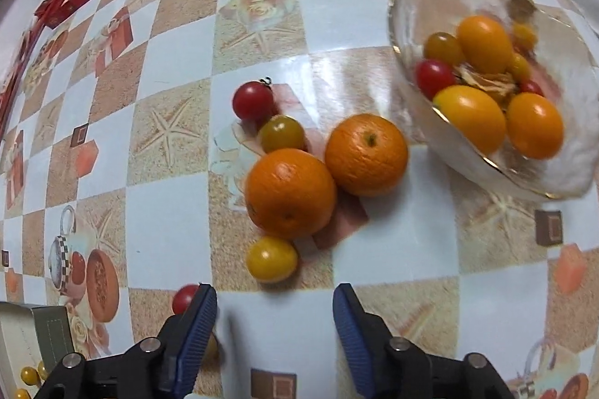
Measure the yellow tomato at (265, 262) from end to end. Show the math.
True size ~ 2.3 cm
Edges: (248, 271), (295, 248)
Apparent size = sqrt((295 - 248)**2 + (271 - 248)**2) = 52 px
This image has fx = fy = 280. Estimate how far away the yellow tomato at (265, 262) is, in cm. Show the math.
Distance from the camera = focal length * true size / apparent size = 280 * 2.3 / 52 = 12.4 cm
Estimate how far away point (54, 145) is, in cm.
20.9
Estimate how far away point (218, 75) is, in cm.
15.9
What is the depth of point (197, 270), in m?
0.15
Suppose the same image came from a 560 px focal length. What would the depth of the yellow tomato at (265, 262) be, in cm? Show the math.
Distance from the camera = focal length * true size / apparent size = 560 * 2.3 / 52 = 24.8 cm
